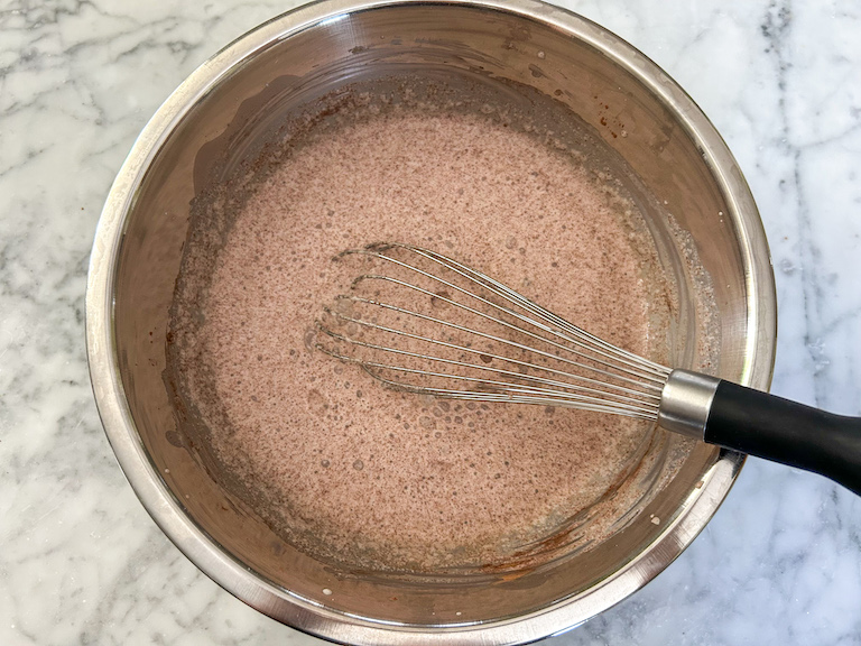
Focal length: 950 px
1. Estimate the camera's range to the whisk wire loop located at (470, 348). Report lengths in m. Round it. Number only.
0.35
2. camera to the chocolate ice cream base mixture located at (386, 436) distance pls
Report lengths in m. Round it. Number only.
0.35
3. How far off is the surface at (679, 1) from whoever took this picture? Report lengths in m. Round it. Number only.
0.37
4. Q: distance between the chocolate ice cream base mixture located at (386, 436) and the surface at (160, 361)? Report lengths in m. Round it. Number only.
0.09
